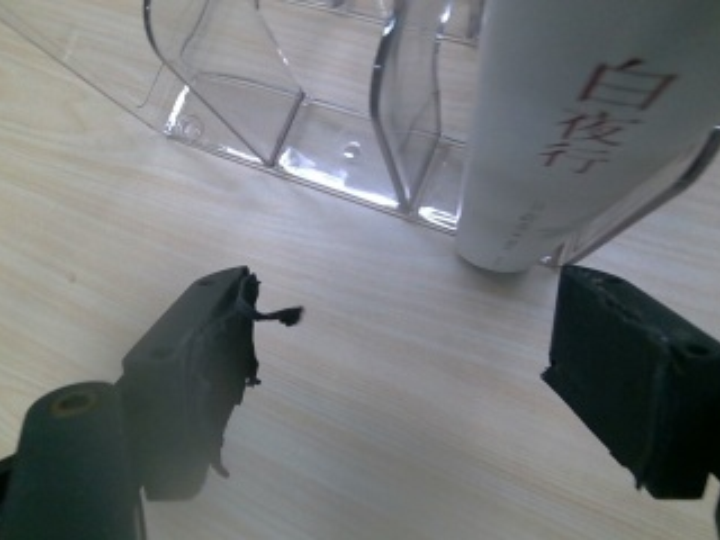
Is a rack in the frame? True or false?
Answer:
True
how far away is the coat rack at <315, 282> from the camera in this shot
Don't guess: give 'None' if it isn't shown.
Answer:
None
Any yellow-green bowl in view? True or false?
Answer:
False
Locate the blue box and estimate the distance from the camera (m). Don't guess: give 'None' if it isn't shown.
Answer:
None
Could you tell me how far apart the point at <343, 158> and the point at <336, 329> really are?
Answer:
0.092 m
